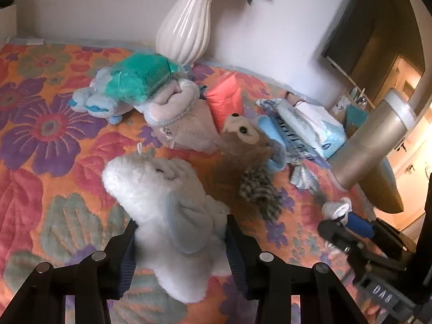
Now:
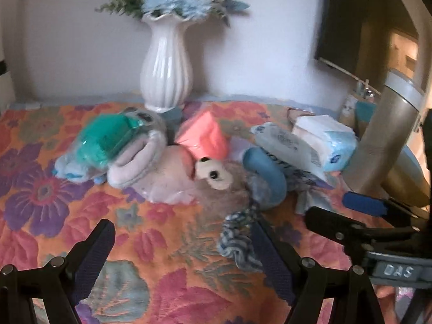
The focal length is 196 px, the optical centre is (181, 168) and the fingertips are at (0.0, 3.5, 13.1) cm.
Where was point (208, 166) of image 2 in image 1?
[239, 122]
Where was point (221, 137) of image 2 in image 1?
[240, 101]
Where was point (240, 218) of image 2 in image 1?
[257, 173]
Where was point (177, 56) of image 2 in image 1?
[202, 19]
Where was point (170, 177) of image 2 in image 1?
[200, 125]
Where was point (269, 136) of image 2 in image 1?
[286, 109]
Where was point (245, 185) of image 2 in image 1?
[268, 144]
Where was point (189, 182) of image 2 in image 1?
[216, 134]
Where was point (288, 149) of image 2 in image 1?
[299, 125]
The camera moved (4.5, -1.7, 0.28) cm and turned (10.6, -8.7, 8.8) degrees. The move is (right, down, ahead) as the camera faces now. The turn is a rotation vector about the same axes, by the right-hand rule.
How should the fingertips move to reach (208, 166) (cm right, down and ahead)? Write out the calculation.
In image 1: (239, 122)
Lens distortion: small
Corrected for the turn = (239, 122) rotated by (-10.6, 8.7, -8.8) degrees = (265, 147)
Disparity in x = 265 − 208 = 57 px
Pixels from centre = 265 − 181 = 84 px
Depth = (focal length × move right − pixels from centre × move ahead) ÷ disparity = (196 × 4.5 − 84 × 0.28) ÷ 57 = (882 − 23.52) ÷ 57 = 858.48 ÷ 57 = 15.1 cm
Right of the camera = (x − centre x) × depth ÷ focal length = (208 − 181) × 15.1 ÷ 196 = 2.1 cm
Down from the camera = (y − centre y) × depth ÷ focal length = (166 − 168) × 15.1 ÷ 196 = -0.2 cm
Offset = (right, down, depth) − fingertips = (2.1, -0.2, 15.1) − (0.0, 3.5, 13.1) = (2.1, -3.7, 2.0) cm
Is that point where the fingertips would close? no
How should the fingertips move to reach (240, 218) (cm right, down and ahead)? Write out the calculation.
In image 1: (257, 173)
Lens distortion: small
Corrected for the turn = (257, 173) rotated by (-10.6, 8.7, -8.8) degrees = (298, 196)
Disparity in x = 298 − 240 = 58 px
Pixels from centre = 298 − 181 = 117 px
Depth = (focal length × move right − pixels from centre × move ahead) ÷ disparity = (196 × 4.5 − 117 × 0.28) ÷ 58 = (882 − 32.76) ÷ 58 = 849.24 ÷ 58 = 14.6 cm
Right of the camera ≈ 4.6 cm
Down from the camera ≈ 3.9 cm
Offset = (right, down, depth) − fingertips = (4.6, 3.9, 14.6) − (0.0, 3.5, 13.1) = (4.6, 0.4, 1.5) cm
Is that point where the fingertips would close? maybe
